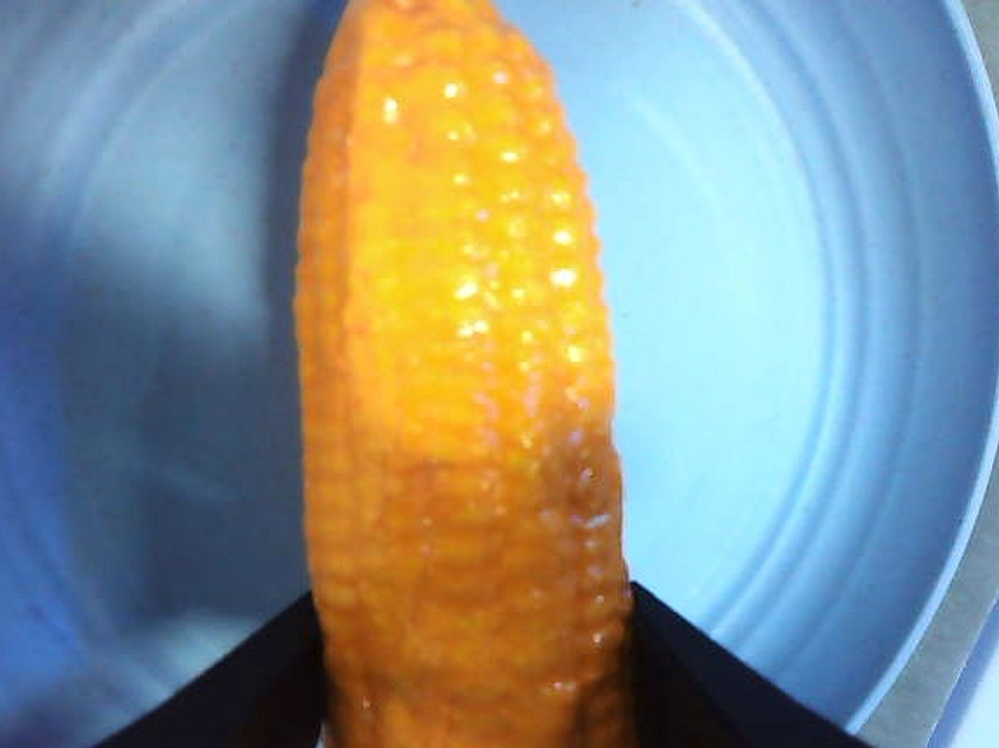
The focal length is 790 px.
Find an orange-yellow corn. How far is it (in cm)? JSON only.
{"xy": [470, 574], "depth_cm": 9.7}
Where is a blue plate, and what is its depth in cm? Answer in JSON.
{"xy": [796, 160], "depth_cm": 16.9}
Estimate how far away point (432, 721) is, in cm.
10.0
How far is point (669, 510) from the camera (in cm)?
18.4
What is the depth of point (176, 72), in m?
0.12
